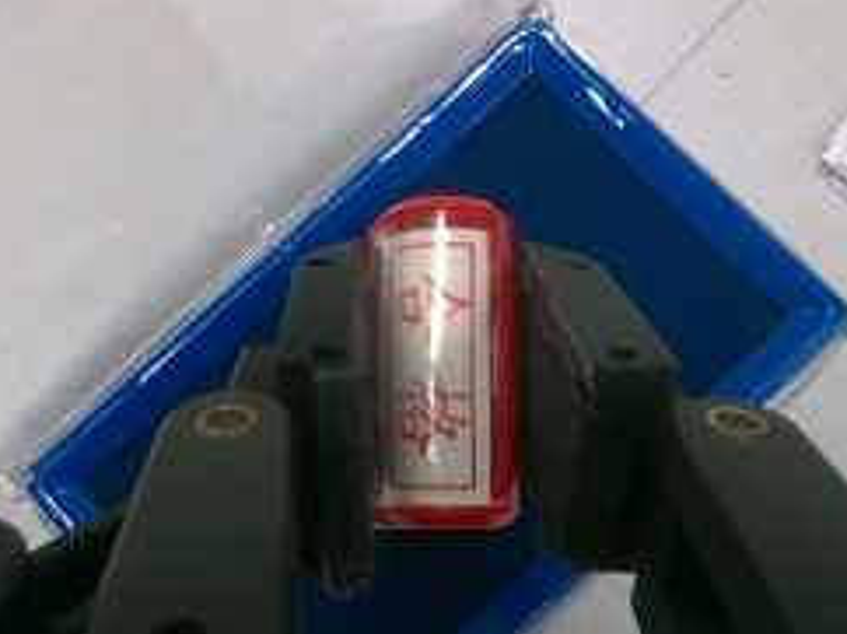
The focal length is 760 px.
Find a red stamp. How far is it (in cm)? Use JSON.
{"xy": [442, 369], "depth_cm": 10.2}
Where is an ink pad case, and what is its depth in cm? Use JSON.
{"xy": [698, 292], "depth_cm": 13.9}
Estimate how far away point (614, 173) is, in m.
0.143
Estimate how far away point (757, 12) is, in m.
0.160
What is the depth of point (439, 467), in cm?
10.3
